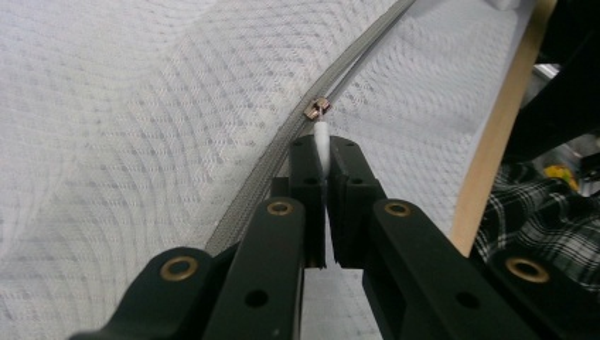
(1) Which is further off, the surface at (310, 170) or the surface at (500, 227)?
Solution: The surface at (500, 227).
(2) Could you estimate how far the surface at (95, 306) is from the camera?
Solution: 116 millimeters.
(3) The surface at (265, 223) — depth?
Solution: 72 millimeters.
